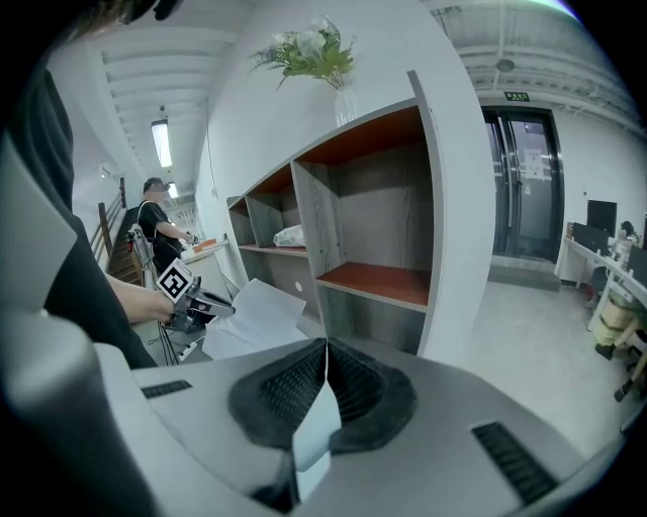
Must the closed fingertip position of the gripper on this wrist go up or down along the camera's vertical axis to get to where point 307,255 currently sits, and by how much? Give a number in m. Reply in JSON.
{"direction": "up", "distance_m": 0.064}

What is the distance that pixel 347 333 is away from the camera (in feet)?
1.623

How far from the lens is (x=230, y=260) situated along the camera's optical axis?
5.455 ft

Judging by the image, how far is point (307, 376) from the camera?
0.077 meters

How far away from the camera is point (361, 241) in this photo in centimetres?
38.8

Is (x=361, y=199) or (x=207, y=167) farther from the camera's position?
(x=207, y=167)

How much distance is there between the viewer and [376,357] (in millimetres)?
68

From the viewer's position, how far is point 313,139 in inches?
14.65

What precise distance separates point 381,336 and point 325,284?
284mm

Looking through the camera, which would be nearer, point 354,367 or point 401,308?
point 354,367

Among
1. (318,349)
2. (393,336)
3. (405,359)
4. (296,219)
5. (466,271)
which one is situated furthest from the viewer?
(296,219)

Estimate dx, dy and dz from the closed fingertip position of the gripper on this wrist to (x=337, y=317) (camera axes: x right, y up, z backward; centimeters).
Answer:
(4.2, -11.7, -33.4)

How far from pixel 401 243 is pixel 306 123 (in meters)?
0.441

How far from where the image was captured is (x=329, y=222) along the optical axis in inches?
14.73

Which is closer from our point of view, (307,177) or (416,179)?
(416,179)

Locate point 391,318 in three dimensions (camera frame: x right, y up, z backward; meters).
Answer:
(0.188, -0.164, -0.400)

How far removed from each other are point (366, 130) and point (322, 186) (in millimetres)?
173

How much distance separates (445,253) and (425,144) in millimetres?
213

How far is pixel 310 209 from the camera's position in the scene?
0.329 m

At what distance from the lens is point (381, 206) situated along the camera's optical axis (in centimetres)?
32.0

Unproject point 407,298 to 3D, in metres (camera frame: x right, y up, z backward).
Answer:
(0.132, -0.060, -0.224)

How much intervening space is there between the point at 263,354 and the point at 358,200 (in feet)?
1.192

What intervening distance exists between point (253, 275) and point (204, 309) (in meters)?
0.572

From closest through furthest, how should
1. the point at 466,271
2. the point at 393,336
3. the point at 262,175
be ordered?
the point at 466,271 < the point at 393,336 < the point at 262,175

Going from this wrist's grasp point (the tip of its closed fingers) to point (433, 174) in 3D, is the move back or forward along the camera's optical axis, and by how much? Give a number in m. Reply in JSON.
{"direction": "forward", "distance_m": 0.031}

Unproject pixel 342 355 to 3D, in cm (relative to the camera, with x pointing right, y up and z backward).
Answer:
(1.0, -5.6, -8.2)

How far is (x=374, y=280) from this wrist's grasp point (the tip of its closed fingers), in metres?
0.228
